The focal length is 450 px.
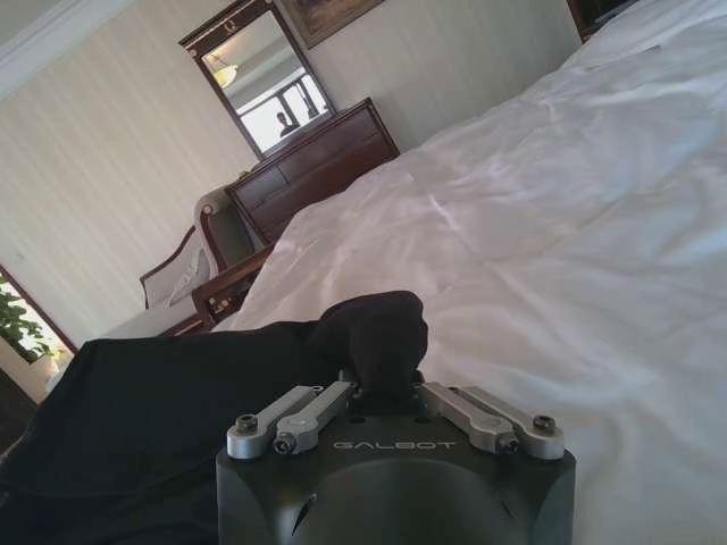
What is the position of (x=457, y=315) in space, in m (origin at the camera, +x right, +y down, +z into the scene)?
(0.090, 0.035, 0.407)

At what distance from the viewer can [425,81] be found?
326.0cm

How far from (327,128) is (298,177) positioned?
1.231 feet

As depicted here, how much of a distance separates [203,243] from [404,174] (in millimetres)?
2060

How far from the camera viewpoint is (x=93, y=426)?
0.870ft

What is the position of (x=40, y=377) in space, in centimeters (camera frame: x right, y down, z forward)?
(-314.4, 100.0, 435.5)

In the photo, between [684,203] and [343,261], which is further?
[343,261]

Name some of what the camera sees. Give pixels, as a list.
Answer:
- cloth (375, 329)

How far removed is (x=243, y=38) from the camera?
122.29 inches

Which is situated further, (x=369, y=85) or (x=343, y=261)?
(x=369, y=85)

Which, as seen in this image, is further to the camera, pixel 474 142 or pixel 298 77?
pixel 298 77

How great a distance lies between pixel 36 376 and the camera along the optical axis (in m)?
4.336

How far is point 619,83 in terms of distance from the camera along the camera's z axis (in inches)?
32.81

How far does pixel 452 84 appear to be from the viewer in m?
3.268

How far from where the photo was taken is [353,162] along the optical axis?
2964 millimetres

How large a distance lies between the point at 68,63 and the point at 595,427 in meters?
3.996

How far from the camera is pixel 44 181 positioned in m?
3.411

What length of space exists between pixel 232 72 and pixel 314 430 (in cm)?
352.6
